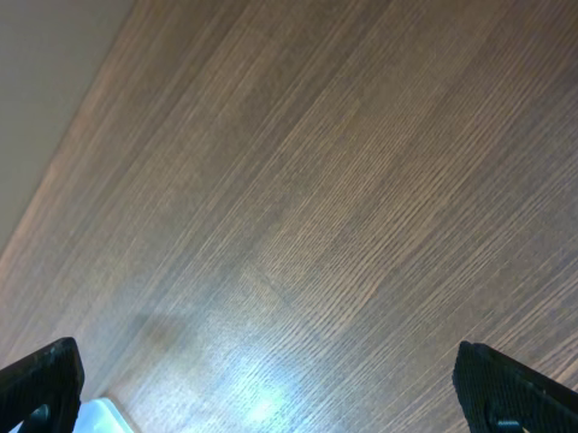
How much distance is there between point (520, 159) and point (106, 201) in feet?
1.28

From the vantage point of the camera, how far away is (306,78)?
0.34m

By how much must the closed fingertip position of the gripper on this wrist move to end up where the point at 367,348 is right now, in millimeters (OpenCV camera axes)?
(64, 67, 208)

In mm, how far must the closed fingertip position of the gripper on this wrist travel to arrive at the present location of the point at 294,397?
256

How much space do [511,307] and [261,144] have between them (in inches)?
9.10

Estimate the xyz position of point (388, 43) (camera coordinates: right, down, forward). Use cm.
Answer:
(7.9, -13.8, 31.2)

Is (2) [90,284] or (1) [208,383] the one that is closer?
(1) [208,383]

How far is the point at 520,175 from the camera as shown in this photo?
271 millimetres

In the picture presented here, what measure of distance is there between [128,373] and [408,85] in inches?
14.87

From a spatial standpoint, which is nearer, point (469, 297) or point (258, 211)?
point (469, 297)

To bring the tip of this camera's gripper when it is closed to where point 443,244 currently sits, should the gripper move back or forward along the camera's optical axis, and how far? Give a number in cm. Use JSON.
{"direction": "forward", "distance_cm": 19.2}

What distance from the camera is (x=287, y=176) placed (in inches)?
13.34

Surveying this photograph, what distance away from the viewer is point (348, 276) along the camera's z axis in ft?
1.02

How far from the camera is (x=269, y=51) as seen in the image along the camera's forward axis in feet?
1.16

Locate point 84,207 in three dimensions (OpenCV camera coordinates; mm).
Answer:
(-231, -10, 433)

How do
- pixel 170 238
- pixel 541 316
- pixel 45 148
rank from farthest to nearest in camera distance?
pixel 45 148
pixel 170 238
pixel 541 316

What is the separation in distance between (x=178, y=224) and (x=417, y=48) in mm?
261

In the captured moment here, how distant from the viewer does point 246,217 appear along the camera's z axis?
35.2 centimetres

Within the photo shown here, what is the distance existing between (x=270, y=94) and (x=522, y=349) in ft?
0.91

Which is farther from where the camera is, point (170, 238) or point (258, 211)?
point (170, 238)

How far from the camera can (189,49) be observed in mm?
389

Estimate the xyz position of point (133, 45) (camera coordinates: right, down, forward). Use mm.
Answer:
(-171, -188, 421)

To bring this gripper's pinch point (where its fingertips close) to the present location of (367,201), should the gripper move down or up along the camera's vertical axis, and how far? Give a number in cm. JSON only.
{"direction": "up", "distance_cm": 4.6}

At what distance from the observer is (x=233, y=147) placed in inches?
14.26

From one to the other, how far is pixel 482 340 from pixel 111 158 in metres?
0.39

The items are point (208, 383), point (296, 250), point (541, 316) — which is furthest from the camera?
point (208, 383)

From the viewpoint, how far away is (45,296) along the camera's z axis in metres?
0.45
